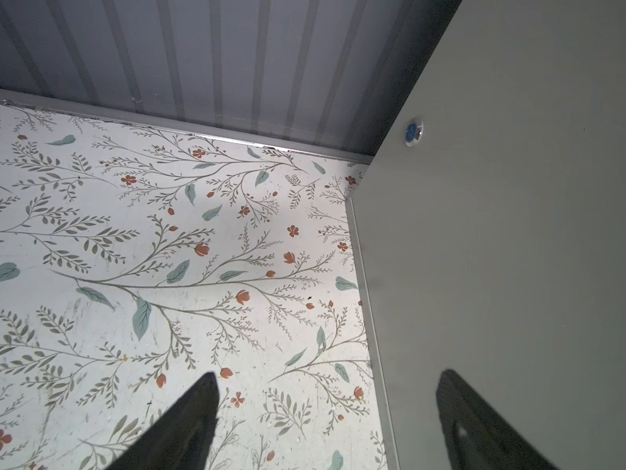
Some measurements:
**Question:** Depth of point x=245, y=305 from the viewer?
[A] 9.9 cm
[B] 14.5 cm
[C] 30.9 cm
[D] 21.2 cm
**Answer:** [C] 30.9 cm

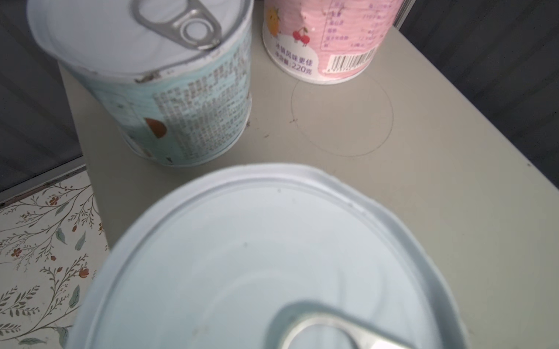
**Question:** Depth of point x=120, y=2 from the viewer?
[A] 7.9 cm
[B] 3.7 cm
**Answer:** [A] 7.9 cm

